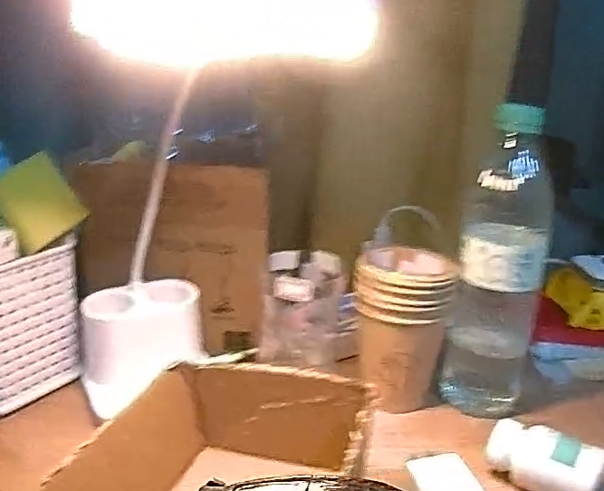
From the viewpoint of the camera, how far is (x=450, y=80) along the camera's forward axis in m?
0.499

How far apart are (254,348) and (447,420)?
0.171m

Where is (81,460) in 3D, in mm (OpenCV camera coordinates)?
(-109, 100, 242)

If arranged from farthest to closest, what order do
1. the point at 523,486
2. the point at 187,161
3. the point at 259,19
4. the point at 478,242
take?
the point at 187,161
the point at 478,242
the point at 523,486
the point at 259,19

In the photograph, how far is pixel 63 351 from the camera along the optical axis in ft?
1.321

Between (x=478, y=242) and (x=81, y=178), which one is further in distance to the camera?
(x=81, y=178)

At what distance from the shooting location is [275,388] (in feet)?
1.059

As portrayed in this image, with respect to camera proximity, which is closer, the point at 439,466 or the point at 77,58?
the point at 439,466

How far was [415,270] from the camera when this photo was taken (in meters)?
0.380

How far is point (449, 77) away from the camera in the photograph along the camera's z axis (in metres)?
0.498

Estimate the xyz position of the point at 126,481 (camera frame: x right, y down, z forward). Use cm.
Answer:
(-9.7, 12.3, 27.1)

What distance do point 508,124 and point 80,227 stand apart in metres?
0.332

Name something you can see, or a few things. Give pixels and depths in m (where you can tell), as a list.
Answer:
- small white box (445, 480): 0.298 m
- white pill bottle (549, 457): 0.297 m
- water bottle (499, 290)

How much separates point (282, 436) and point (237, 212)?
17.4cm

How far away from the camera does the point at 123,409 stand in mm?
280

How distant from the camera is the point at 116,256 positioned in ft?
1.452

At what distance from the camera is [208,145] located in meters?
0.479

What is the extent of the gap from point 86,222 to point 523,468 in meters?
0.370
